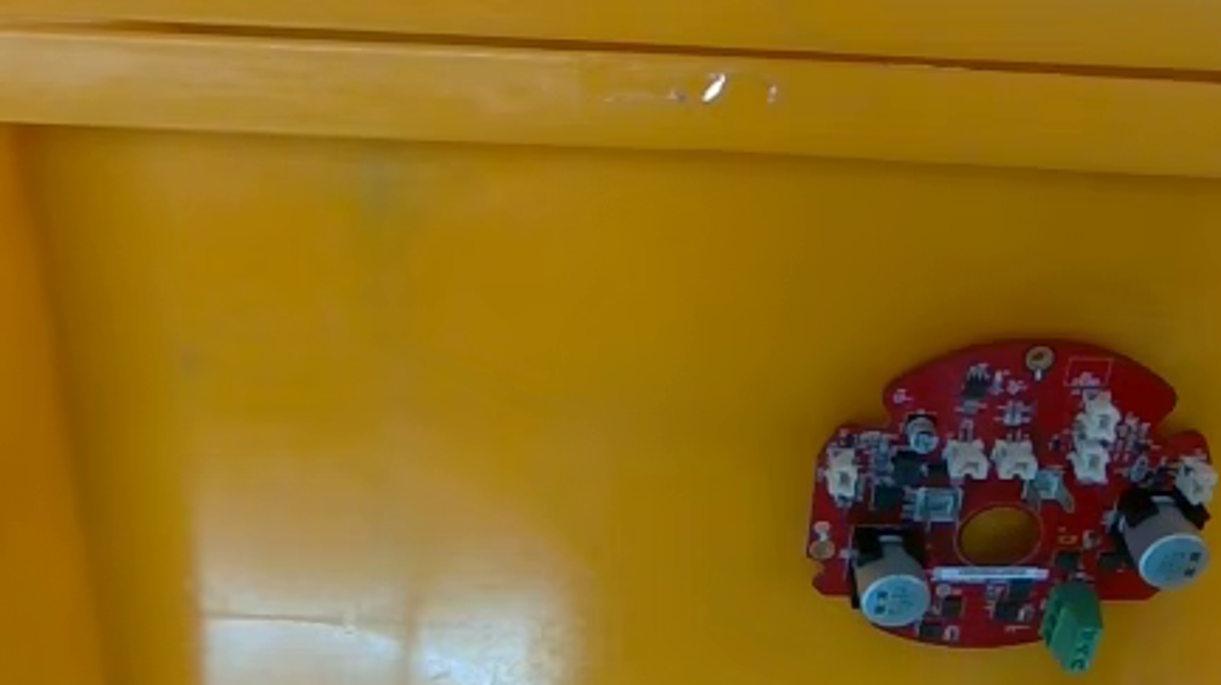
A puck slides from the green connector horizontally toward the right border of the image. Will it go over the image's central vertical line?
no
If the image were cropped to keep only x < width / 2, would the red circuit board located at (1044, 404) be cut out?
yes
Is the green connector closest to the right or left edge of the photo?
right
